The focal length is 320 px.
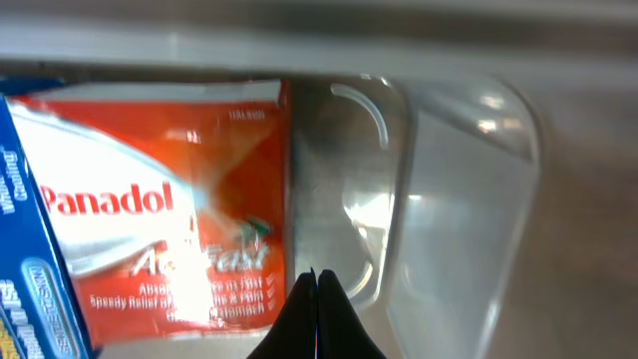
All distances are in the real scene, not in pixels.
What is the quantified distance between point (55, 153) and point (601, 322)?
25.3cm

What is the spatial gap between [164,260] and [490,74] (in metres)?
0.131

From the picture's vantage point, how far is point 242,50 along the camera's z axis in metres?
0.112

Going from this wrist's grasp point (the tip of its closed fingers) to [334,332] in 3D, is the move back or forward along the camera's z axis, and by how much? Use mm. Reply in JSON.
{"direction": "back", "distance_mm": 34}

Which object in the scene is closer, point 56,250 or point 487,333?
point 56,250

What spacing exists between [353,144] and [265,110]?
4.9 cm

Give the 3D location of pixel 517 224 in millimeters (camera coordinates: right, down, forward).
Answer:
(93, 22, 148)

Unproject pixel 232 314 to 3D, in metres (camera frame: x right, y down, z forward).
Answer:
(-0.027, 0.044, 0.104)

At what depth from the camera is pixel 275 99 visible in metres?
0.089

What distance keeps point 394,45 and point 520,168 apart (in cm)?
7.7

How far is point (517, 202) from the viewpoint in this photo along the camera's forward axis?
5.66 inches

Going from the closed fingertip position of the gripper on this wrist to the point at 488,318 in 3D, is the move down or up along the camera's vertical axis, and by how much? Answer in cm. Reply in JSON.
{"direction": "down", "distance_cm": 3.9}

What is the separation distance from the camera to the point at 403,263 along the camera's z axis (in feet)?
0.493

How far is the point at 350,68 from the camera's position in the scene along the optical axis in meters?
0.117

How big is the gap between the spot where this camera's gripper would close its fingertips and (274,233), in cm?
2.2

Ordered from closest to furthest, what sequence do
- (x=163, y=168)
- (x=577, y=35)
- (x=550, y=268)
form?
1. (x=163, y=168)
2. (x=577, y=35)
3. (x=550, y=268)

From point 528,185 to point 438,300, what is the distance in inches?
2.73

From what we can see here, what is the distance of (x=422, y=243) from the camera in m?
0.148

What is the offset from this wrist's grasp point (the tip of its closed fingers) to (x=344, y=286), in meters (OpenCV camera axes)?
(0.013, 0.016, 0.056)

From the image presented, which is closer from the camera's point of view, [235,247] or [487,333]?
[235,247]

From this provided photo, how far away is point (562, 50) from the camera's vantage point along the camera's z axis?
120 mm

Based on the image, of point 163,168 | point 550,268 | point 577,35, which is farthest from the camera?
point 550,268

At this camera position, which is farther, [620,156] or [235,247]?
[620,156]

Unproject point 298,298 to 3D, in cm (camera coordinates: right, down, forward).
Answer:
(-0.4, 2.8, 7.4)

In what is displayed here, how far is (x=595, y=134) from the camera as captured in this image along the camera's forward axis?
0.437 feet

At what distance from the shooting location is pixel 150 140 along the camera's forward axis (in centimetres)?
8.4
